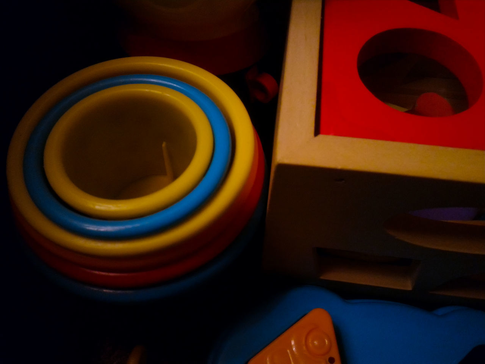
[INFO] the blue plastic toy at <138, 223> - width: 7.3 centimetres
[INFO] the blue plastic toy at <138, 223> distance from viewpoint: 16.8 centimetres
